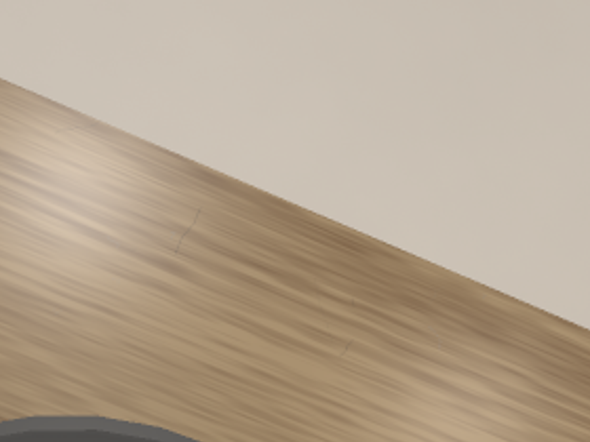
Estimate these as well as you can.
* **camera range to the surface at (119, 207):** 8 in
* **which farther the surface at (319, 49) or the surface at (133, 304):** the surface at (319, 49)
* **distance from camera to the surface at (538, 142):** 10 in
